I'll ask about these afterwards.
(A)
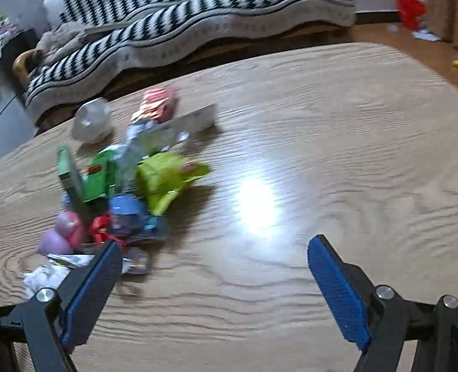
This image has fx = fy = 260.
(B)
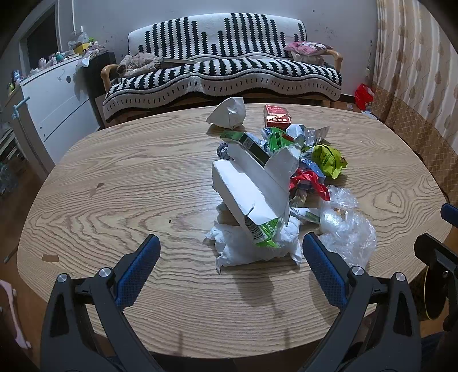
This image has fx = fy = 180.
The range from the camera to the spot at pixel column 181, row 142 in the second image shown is 35.5 cm.
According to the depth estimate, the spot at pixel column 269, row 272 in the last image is 17.7 cm from the camera.
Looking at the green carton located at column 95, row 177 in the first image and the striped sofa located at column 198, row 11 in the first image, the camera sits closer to the green carton.
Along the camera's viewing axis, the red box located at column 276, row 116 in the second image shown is 37.5 cm out.
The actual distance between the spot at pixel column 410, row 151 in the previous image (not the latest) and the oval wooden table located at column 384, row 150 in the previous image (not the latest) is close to 3.5 cm.
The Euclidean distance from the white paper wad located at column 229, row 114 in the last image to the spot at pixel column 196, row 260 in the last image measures 28.3 cm.
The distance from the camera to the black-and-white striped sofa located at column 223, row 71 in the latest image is 86.9 cm.
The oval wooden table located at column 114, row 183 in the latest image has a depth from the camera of 28.4 cm.
